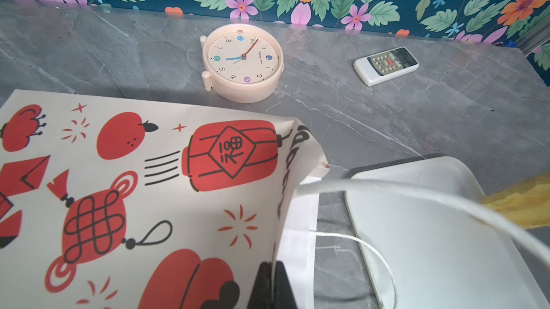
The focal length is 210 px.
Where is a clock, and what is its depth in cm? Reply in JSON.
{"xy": [242, 54], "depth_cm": 33.1}
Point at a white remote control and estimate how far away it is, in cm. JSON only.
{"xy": [379, 67], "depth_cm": 38.9}
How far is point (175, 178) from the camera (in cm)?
19.1
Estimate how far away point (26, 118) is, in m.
0.228
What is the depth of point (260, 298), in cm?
7.1
